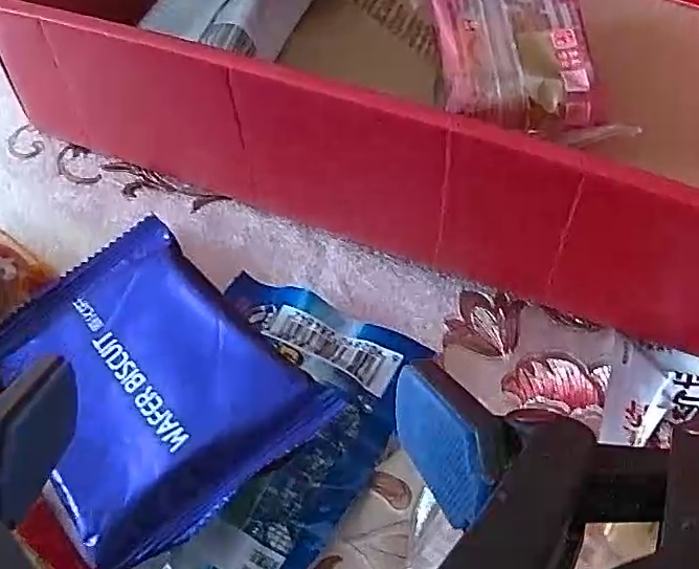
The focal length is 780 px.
Between the pink packet @ 521,52 and the white wrapper @ 678,388, the greater distance from the camera belongs to the pink packet.
In this image, the depth of the red box @ 437,147 is roughly 19.9 cm.
Compared with point 211,135, point 354,15 is farther from the lens by 7.8 cm.
When the blue wafer biscuit packet @ 165,409 and point 276,231 are compared by distance to the camera, the closer is the blue wafer biscuit packet @ 165,409.
Judging by eye, point 446,225 is 22.7 cm from the camera.
The camera sees point 105,110 at a depth of 25.2 cm.
